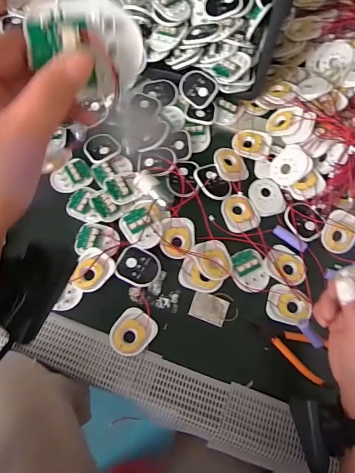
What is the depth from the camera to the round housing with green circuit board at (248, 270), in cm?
50.7
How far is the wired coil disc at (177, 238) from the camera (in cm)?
51.3
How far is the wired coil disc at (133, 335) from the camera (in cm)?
46.6
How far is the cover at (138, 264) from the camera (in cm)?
49.3
